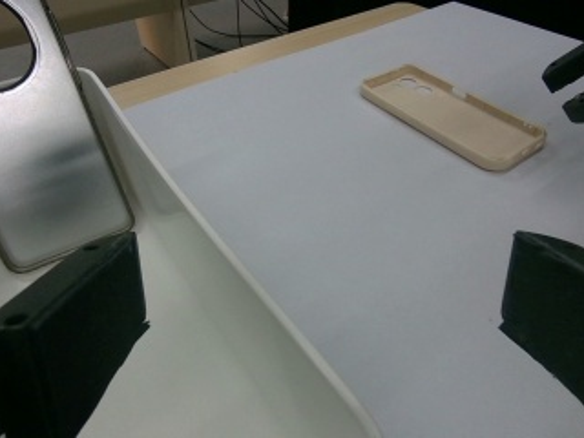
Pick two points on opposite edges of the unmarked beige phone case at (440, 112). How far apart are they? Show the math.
Actual size ~ 17.2 cm
Endpoints: (370, 78), (529, 156)
Apparent size = sqrt((529 - 370)**2 + (156 - 78)**2) = 177 px
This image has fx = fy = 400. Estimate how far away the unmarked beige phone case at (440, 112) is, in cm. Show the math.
Depth = focal length * actual size / apparent size = 400 * 17.2 / 177 = 38.9 cm
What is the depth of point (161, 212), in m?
0.212
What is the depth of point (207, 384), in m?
0.201
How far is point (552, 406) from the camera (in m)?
0.193
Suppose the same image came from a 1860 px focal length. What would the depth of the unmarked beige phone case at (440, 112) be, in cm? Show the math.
Depth = focal length * actual size / apparent size = 1860 * 17.2 / 177 = 180.7 cm
